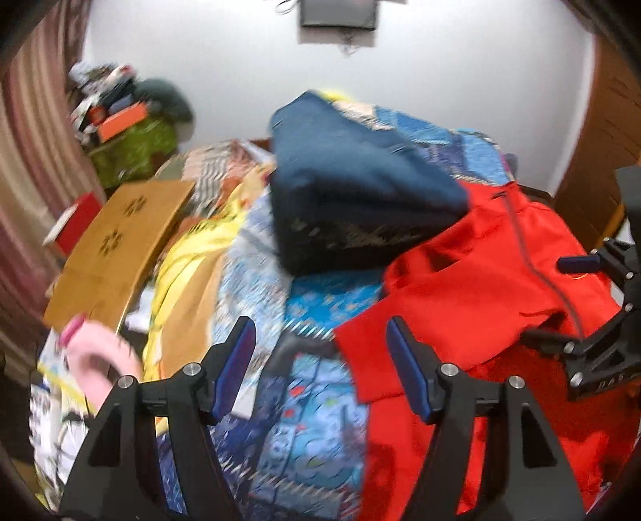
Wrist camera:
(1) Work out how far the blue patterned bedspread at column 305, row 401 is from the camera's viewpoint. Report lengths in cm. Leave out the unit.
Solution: 23.7
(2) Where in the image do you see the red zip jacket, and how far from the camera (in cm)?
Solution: column 481, row 289, 25.5 cm
